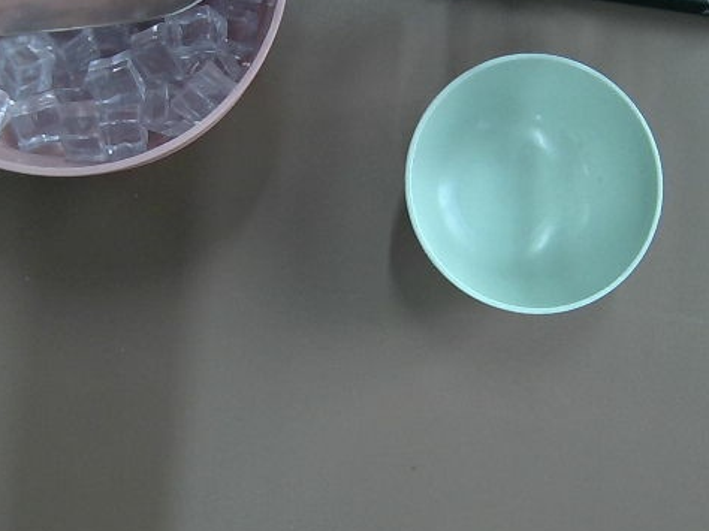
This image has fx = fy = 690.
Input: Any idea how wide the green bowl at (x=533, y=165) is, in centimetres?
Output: 13.3 centimetres
